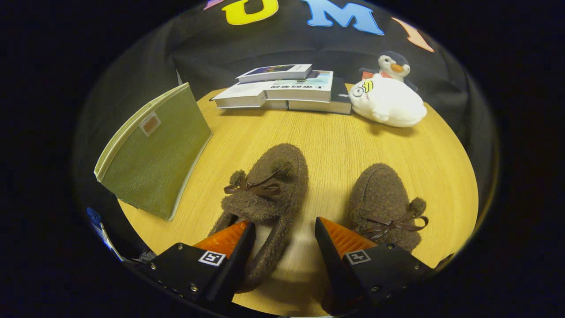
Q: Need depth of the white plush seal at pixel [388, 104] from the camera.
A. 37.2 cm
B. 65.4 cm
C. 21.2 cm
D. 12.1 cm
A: C
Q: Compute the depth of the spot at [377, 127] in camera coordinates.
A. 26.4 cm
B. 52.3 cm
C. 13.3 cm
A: A
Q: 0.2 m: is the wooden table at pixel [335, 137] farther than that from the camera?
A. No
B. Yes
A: B
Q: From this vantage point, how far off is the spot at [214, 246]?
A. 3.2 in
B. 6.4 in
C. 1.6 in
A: A
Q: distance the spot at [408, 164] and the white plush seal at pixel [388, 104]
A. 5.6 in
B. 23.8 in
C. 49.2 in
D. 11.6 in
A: A
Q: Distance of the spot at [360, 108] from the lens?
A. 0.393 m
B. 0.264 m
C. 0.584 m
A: B
